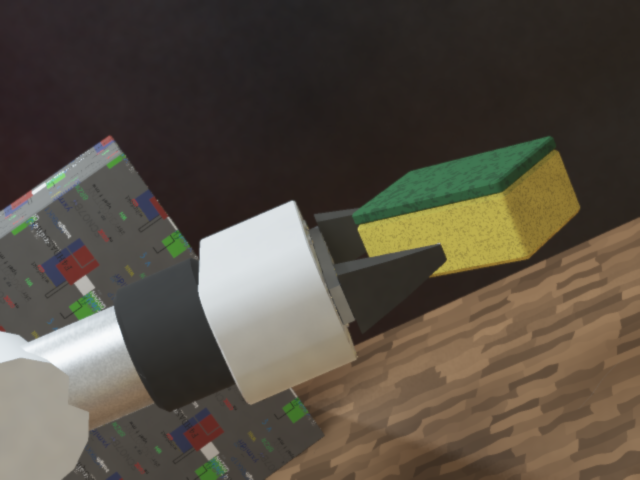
Operator: I want the depth gap: how far behind the point at (324, 362) is the point at (105, 277) in centimeters? No need to be exact. Write numbers in words.
Robot: eighteen centimetres
Operator: What distance is there between the point at (324, 362) and the sponge at (474, 207) in centimeters? No need to be exact. Write numbers in words.
Robot: ten centimetres
Operator: Tell me the distance between the point at (293, 314) and the point at (428, 19). [centimeters] No need to be exact. Write numbers in words.
Robot: fifty centimetres
Operator: Now find how far the point at (467, 279) is from the point at (105, 277). [centimeters] No need to be exact. Write numbers in words.
Robot: forty-three centimetres
Operator: How far away from the viewer does the sponge at (474, 207) sit in centimeters? No need to be exact. Write numbers in words.
Robot: sixty-four centimetres
Operator: Distance from camera to the point at (428, 19): does it exceed 200 centimetres? (yes/no)
Robot: no
Operator: I want the depth gap: how far behind the point at (293, 314) is the point at (467, 279) in centimeters? No need to be exact. Write numbers in words.
Robot: fifty-five centimetres
